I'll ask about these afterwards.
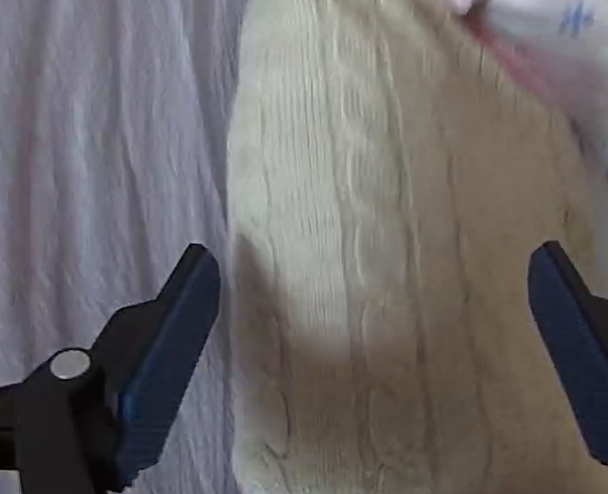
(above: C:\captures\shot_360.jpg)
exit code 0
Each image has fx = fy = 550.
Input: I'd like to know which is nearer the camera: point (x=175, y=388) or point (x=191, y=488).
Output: point (x=175, y=388)
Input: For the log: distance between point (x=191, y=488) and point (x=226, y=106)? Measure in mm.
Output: approx. 106 millimeters
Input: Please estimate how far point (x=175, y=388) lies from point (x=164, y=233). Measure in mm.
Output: approx. 56 millimeters
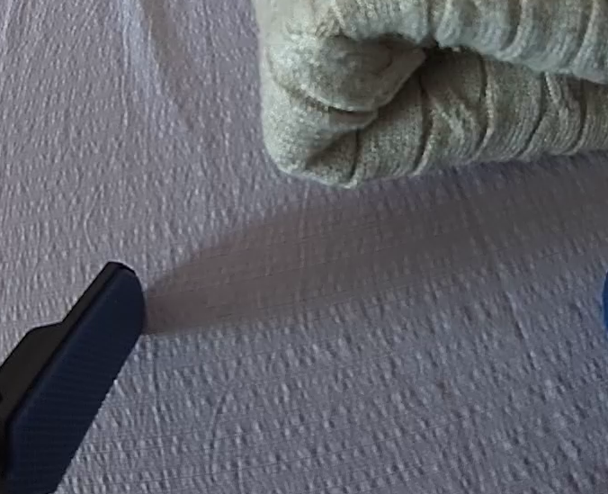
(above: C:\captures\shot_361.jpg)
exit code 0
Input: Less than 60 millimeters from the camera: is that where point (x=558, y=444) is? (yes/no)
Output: no
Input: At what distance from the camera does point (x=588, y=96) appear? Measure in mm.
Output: approx. 106 millimeters
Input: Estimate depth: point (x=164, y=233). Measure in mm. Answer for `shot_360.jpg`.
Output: approx. 137 millimeters
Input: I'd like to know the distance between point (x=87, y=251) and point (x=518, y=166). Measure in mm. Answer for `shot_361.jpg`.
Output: approx. 105 millimeters
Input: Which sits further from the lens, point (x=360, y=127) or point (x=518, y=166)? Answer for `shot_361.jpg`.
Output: point (x=518, y=166)
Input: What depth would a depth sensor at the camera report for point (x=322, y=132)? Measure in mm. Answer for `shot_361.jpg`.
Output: approx. 94 millimeters
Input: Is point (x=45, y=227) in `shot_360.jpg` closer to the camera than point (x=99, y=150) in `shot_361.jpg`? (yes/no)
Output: yes
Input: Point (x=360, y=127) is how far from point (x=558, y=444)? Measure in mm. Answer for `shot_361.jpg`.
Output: approx. 76 millimeters
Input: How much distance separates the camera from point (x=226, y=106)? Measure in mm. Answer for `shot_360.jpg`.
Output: approx. 156 millimeters
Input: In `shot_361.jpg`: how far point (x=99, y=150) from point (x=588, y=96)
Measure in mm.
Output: approx. 119 millimeters
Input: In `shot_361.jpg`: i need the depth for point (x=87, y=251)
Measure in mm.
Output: approx. 125 millimeters
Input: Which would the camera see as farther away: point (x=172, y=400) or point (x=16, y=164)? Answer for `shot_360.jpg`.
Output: point (x=16, y=164)
